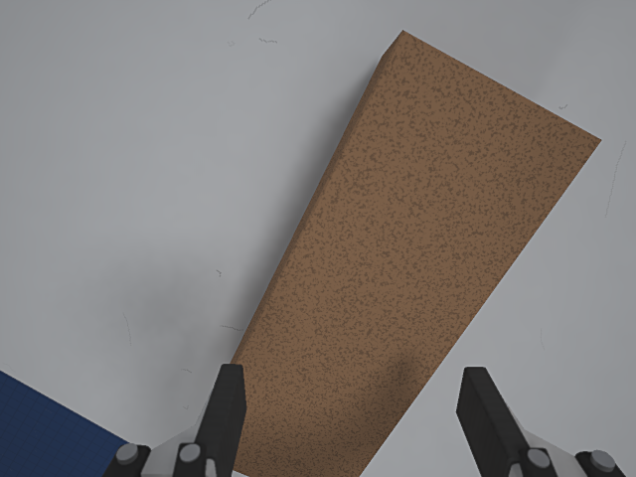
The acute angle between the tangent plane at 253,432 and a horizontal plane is 0 degrees.
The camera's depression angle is 71 degrees.
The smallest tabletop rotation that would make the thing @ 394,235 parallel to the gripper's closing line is 64 degrees.
